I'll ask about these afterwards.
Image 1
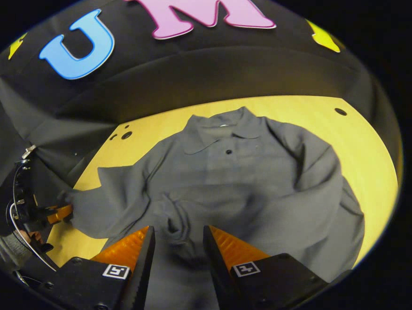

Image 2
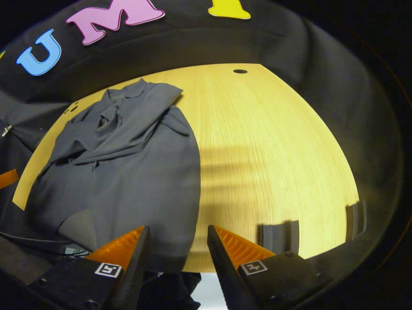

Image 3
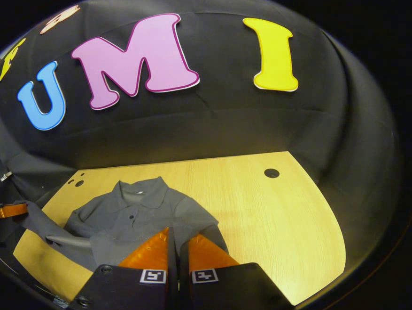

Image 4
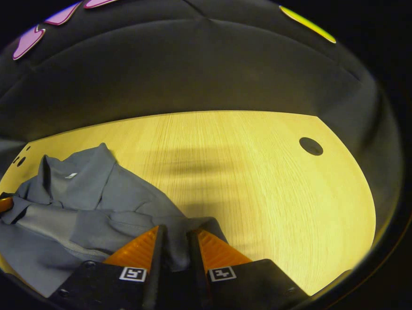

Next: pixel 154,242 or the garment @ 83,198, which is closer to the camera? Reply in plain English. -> Between the garment @ 83,198 and pixel 154,242, the nearer to the camera turns out to be pixel 154,242.
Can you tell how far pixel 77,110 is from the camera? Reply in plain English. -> The estimated depth of pixel 77,110 from the camera is 9.6 inches.
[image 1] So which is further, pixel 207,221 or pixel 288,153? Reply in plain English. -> Depth comparison of pixel 207,221 and pixel 288,153: the farther is pixel 288,153.
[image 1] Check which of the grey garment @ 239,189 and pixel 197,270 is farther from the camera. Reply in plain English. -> Between the grey garment @ 239,189 and pixel 197,270, the more distant from the lens is the grey garment @ 239,189.
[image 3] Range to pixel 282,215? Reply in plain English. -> Relative to the camera, pixel 282,215 sits at a depth of 12.1 inches.
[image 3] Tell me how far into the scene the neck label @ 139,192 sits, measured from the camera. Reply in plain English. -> Looking through the camera, the neck label @ 139,192 is about 17.0 inches away.
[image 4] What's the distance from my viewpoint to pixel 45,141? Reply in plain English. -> In camera coordinates, pixel 45,141 has a depth of 11.0 inches.
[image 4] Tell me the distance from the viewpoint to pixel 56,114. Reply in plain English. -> Pixel 56,114 appears at a camera distance of 9.0 inches.
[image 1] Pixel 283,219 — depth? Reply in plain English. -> The distance from the camera to pixel 283,219 is 6.4 inches.
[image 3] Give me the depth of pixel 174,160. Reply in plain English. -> From the lens, pixel 174,160 is about 23.3 inches away.
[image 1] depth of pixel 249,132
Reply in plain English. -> As far as I can tell, pixel 249,132 is 14.7 inches from the camera.
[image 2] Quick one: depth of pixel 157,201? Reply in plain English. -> Pixel 157,201 has a depth from the camera of 7.7 inches.
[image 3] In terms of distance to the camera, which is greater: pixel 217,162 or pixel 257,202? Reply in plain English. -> Comparing how far pixel 217,162 and pixel 257,202 are from the camera, the farther is pixel 217,162.
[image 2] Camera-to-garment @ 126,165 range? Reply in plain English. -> The depth of the garment @ 126,165 is 9.6 inches.
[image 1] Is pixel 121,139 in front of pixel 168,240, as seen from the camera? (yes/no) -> No.
